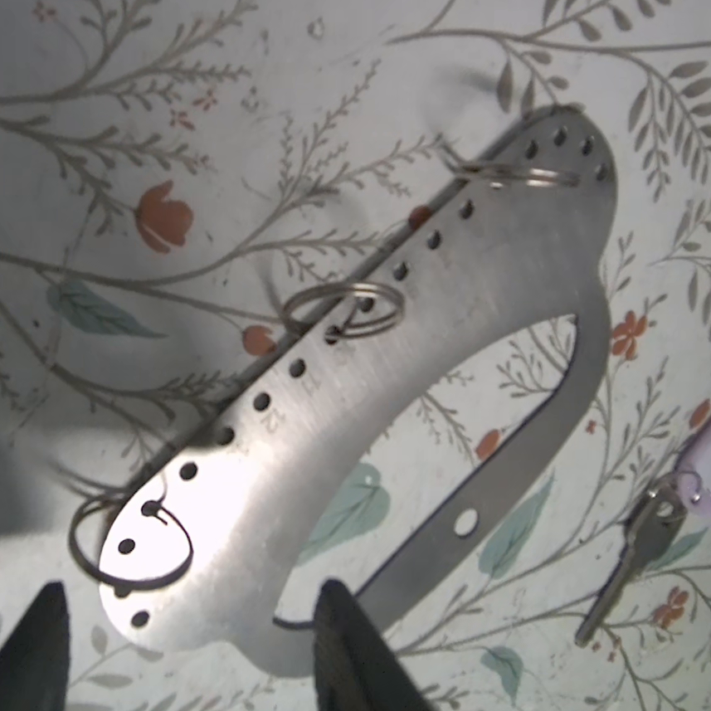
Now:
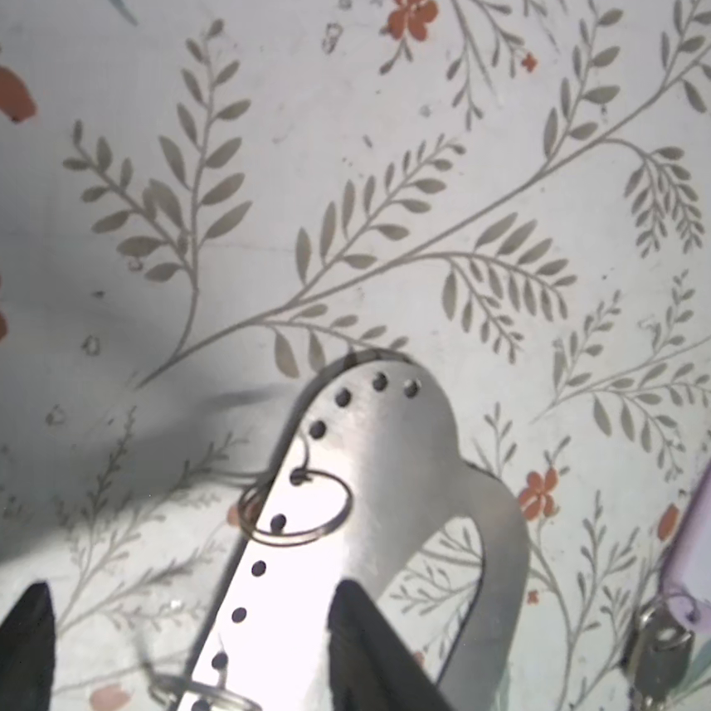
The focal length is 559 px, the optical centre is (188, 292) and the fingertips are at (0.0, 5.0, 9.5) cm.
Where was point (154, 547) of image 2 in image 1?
[347, 212]
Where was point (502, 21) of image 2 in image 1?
out of view
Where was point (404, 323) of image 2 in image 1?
[597, 113]
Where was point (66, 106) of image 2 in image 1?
out of view
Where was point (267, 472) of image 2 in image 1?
[452, 191]
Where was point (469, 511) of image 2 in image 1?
[578, 319]
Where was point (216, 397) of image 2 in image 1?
[443, 93]
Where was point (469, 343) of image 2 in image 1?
[634, 162]
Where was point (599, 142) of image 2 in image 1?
out of view
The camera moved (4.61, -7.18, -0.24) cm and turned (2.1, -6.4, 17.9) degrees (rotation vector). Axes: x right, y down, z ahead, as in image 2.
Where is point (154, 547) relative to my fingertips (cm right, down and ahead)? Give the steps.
Match in image 1: (347, 212)
Lens distortion: small
Without the rotation = (347, 212) rotated by (-2.1, 6.4, -17.9) degrees = (384, 174)
Shift in y = 174 - 547 = -373 px
Pixels from centre = 174 - 292 = -118 px
Depth = (focal length * move down - pixels from centre * move ahead) / shift = (559 * (-7.18) - (-118) * (-0.24)) / (-373) = (-4013.62 - 28.32) / (-373) = -4041.94 / (-373) = 10.8 cm
Right of the camera ≈ -0.7 cm
Down from the camera ≈ 4.6 cm
From the fingertips = (right, down, depth) - fingertips = (-0.7, 4.6, 10.8) - (0.0, 5.0, 9.5) = (-0.7, -0.4, 1.3) cm
Between the fingers? maybe
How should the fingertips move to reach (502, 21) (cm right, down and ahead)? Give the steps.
Match in image 1: out of view, so can't triangulate
Depth by eye ≈ 12.5 cm
Right of the camera ≈ 7.0 cm
Down from the camera ≈ -5.7 cm
From the fingertips = (right, down, depth) - fingertips = (7.0, -5.7, 12.5) - (0.0, 5.0, 9.5) = (7.0, -10.7, 3.0) cm
Between the fingers? no
